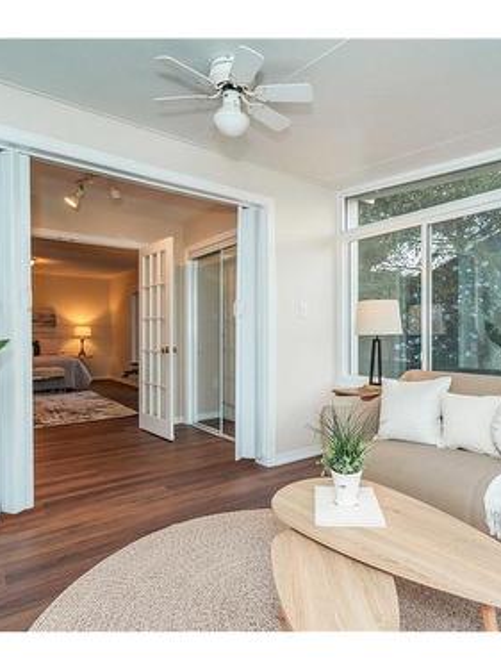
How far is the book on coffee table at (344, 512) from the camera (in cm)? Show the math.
Endpoints: (313, 508), (381, 509)
True size ≈ 26.4 cm
Size in the image = √((381 − 313)² + (509 − 508)²) = 68 px
Focal length ≈ 410 px
Depth = focal length × true size / size in the image = 410 × 26.4 / 68 = 159.2 cm
